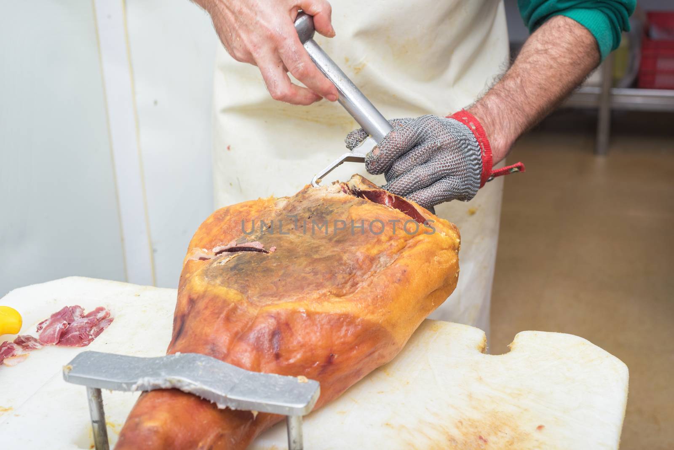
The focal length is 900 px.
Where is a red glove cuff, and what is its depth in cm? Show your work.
Position in the image: (485, 148)
Opposite edges: (460, 111), (501, 174)
Apparent span = sqrt((501 - 460)^2 + (174 - 111)^2) = 75 px
True span ≈ 8.4 cm
Depth = focal length * true span / apparent span = 900 * 8.4 / 75 = 100.8 cm
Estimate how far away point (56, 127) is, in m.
1.30
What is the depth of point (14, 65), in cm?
120.9
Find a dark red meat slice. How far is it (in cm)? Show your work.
Position in the image: (86, 329)
Opposite edges: (57, 345), (109, 312)
Apparent span = sqrt((109 - 57)^2 + (345 - 312)^2) = 62 px
True span ≈ 6.2 cm
Depth = focal length * true span / apparent span = 900 * 6.2 / 62 = 90.0 cm
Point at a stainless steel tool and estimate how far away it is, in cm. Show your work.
Position in the image: (344, 99)
Opposite edges: (304, 13), (365, 159)
Apparent span = sqrt((365 - 304)^2 + (159 - 13)^2) = 158 px
True span ≈ 16.8 cm
Depth = focal length * true span / apparent span = 900 * 16.8 / 158 = 95.7 cm
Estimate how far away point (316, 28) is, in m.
0.97
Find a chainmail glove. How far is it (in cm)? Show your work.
Position in the image: (430, 158)
Opposite edges: (346, 146), (490, 161)
Apparent span = sqrt((490 - 346)^2 + (161 - 146)^2) = 145 px
True span ≈ 15.3 cm
Depth = focal length * true span / apparent span = 900 * 15.3 / 145 = 95.0 cm
